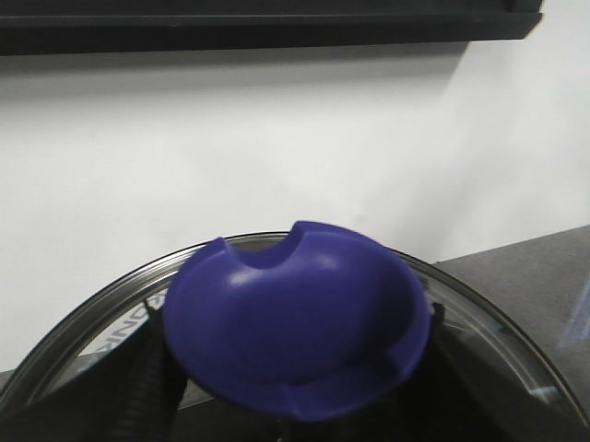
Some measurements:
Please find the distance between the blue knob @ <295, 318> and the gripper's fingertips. roughly 1.1 cm
